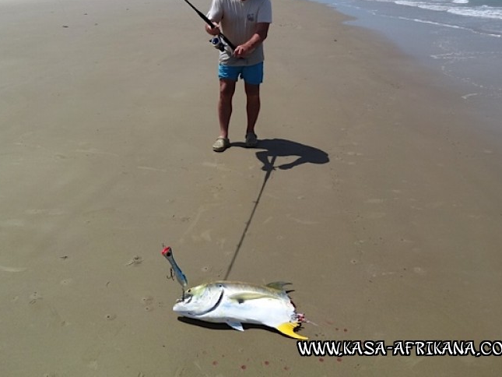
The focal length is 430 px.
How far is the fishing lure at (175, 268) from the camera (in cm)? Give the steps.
Edge pixels: (163, 247), (185, 291)
Physical size: about 23.7 cm
Size in pixels = sqrt((185 - 163)^2 + (291 - 247)^2) = 49 px
Depth = focal length * physical size / size in pixels = 430 * 23.7 / 49 = 208.0 cm
